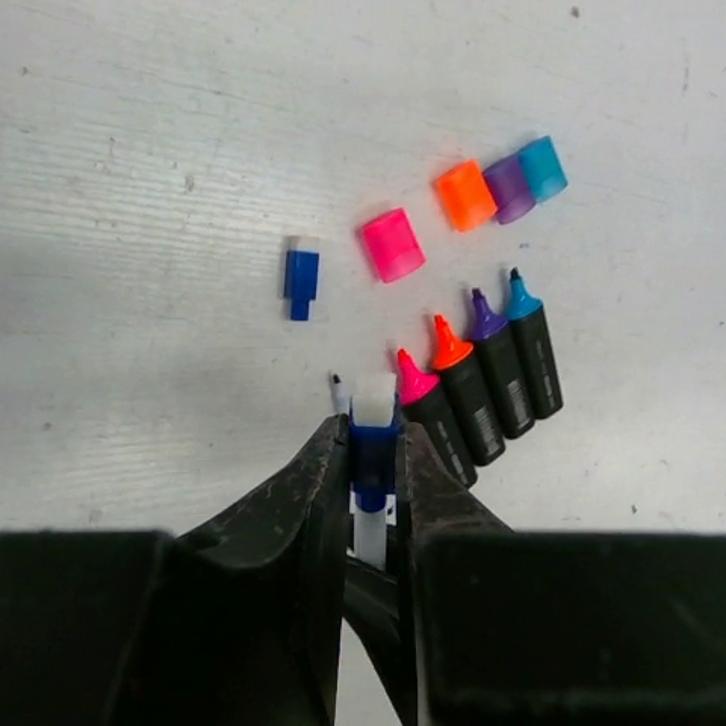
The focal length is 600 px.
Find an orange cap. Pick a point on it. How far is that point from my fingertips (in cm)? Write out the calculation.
Where the fingertips would meet: pixel (377, 435), depth ≈ 14.9 cm
Orange cap: pixel (468, 203), depth ≈ 31.7 cm
Ahead = object depth - fingertip depth = 31.7 - 14.9 = 16.8 cm
Right of the fingertips ≈ 4.2 cm
Down from the fingertips ≈ -10.5 cm
Total distance = √(ahead² + right² + down²) = √(16.8² + 4.2² + (-10.5)²) = 20.3 cm
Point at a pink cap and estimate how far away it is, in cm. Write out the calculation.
Pixel: (395, 250)
Edges: (380, 216), (405, 275)
Apparent size = √((405 - 380)² + (275 - 216)²) = 64 px
Real size ≈ 3.1 cm
Distance from the camera = focal length × real size / apparent size = 600 × 3.1 / 64 = 29.1 cm
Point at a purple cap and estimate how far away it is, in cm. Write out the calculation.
Pixel: (505, 180)
Edges: (497, 162), (519, 217)
Apparent size = √((519 - 497)² + (217 - 162)²) = 59 px
Real size ≈ 3.2 cm
Distance from the camera = focal length × real size / apparent size = 600 × 3.2 / 59 = 32.5 cm
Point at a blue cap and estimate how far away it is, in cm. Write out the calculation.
Pixel: (546, 177)
Edges: (532, 142), (552, 196)
Apparent size = √((552 - 532)² + (196 - 142)²) = 58 px
Real size ≈ 3.2 cm
Distance from the camera = focal length × real size / apparent size = 600 × 3.2 / 58 = 33.1 cm
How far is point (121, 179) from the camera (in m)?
0.244
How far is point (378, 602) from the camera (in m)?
0.178
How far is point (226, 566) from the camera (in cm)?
4.3
